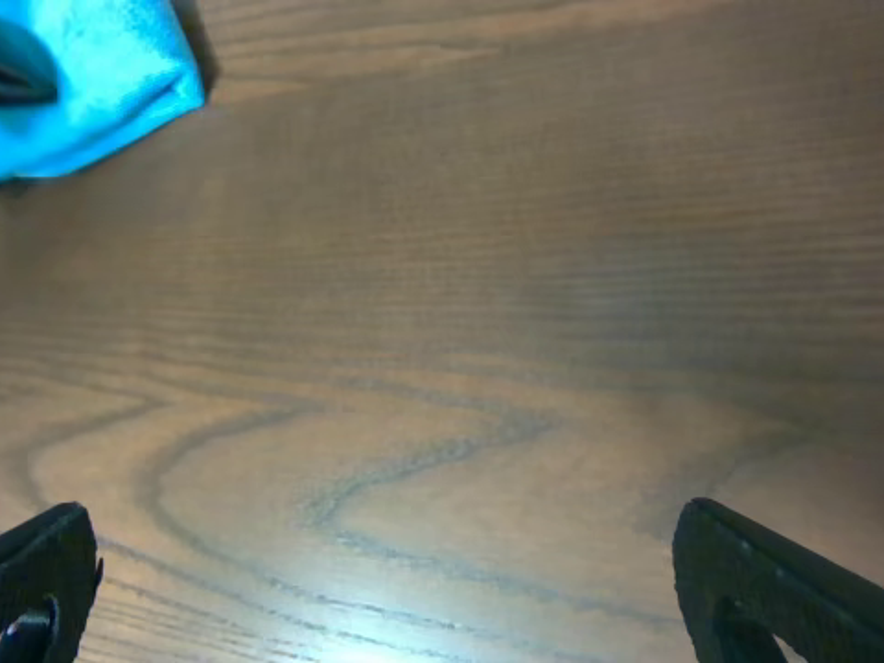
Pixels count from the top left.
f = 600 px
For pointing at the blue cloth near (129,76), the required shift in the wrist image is up.
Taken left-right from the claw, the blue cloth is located one hundred forty-six millimetres left.
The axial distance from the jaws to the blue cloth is three hundred four millimetres.
